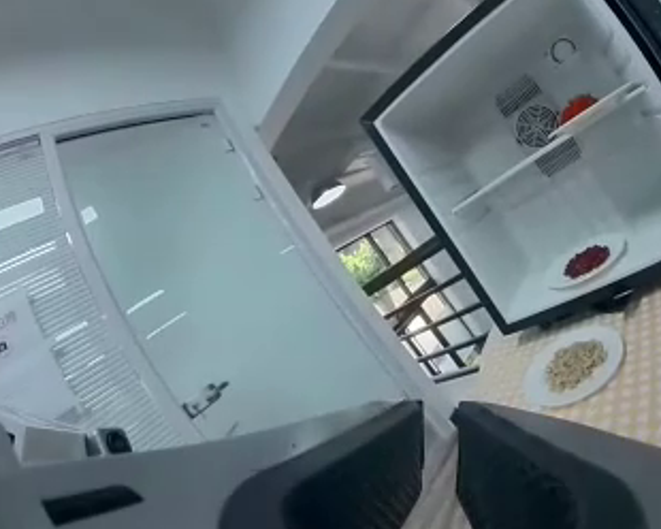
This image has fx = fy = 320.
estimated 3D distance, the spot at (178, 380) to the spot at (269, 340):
0.46 metres.
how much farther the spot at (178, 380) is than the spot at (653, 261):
1.10 metres.
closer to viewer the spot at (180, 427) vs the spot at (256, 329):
The spot at (180, 427).
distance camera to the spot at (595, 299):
0.37 metres.
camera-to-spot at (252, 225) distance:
1.83 metres.
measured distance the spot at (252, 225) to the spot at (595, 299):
1.69 metres.
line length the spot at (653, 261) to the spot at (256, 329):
1.60 metres.
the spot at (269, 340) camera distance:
1.65 metres.
